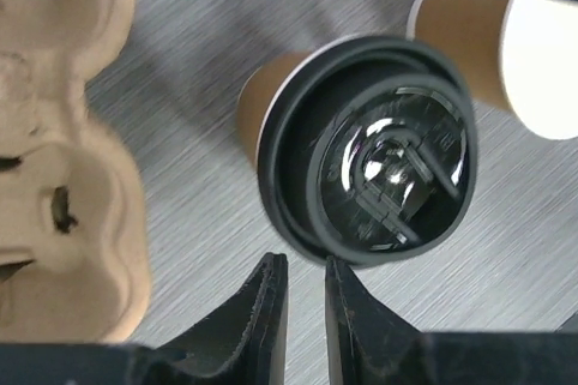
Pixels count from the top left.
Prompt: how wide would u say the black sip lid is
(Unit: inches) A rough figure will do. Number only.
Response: 3

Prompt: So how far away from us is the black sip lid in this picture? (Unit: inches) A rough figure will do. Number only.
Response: 6

